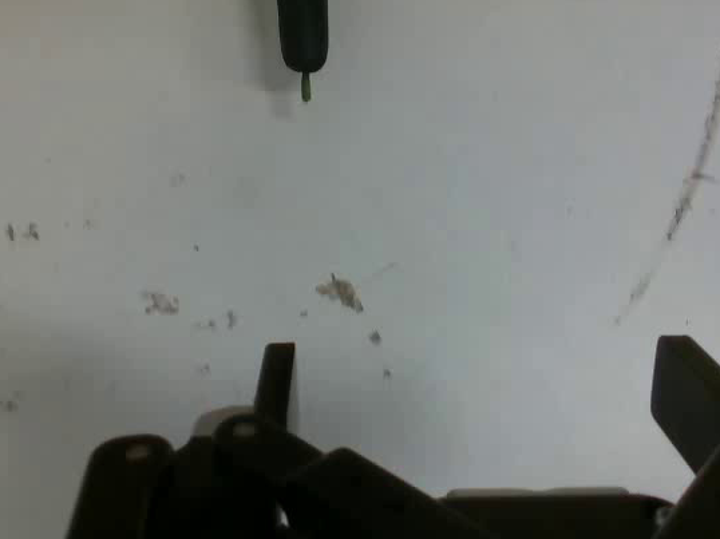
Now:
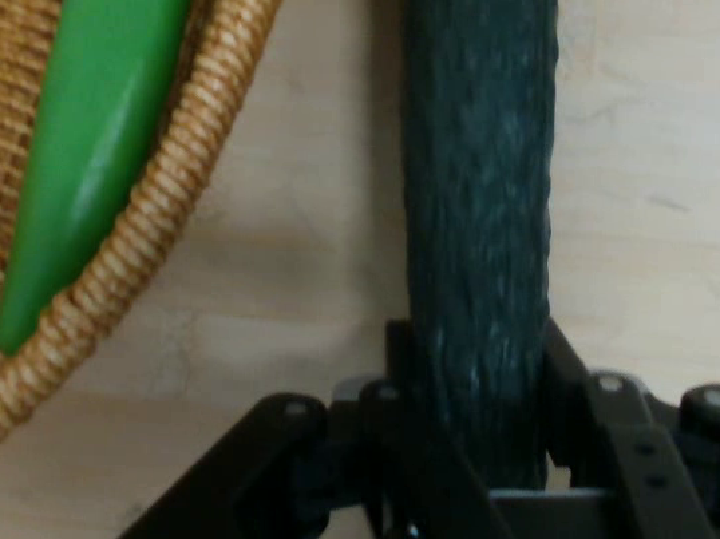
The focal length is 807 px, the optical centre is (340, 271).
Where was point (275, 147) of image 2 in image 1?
out of view
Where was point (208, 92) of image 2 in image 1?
out of view
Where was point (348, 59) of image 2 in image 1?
out of view
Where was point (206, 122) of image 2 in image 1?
out of view
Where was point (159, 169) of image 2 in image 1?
out of view
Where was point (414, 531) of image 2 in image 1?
on the gripper
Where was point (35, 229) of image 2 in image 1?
out of view
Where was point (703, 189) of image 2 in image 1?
out of view
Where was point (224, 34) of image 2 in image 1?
out of view
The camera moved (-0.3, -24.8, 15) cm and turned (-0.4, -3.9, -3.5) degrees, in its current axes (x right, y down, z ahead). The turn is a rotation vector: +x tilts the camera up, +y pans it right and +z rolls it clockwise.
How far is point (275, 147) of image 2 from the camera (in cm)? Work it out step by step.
Same point in image 1: out of view, so can't triangulate
Depth by eye ≈ 22.5 cm
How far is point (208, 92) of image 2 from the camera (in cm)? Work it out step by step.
Same point in image 1: out of view, so can't triangulate
Depth by eye ≈ 15.1 cm
